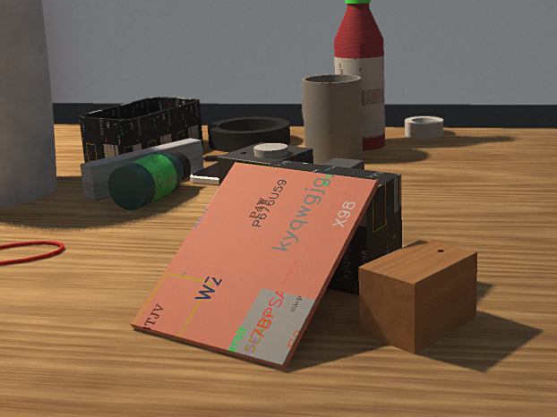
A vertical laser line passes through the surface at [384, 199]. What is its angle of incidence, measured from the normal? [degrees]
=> 90
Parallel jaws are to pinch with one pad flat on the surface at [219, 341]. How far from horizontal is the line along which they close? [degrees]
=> 56
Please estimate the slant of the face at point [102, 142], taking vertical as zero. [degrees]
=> 0
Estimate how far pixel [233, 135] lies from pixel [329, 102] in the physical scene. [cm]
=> 14.6
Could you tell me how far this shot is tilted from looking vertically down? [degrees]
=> 73
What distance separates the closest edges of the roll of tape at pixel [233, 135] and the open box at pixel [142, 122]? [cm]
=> 0.7
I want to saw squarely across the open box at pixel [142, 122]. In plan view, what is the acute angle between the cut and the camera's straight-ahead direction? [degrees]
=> 60
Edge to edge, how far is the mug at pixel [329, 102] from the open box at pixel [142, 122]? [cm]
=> 13.0
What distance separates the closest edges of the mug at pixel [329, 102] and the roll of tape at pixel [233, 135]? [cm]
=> 2.9
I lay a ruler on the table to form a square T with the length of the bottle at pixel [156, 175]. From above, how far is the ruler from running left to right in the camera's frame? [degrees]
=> 26
